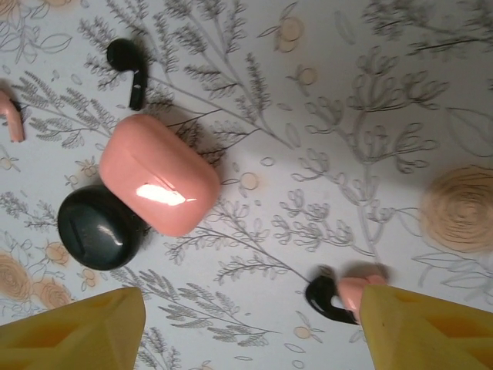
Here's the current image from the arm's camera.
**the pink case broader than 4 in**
no

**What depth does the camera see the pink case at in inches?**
5.4 in

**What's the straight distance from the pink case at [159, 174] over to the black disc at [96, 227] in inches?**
2.0 in

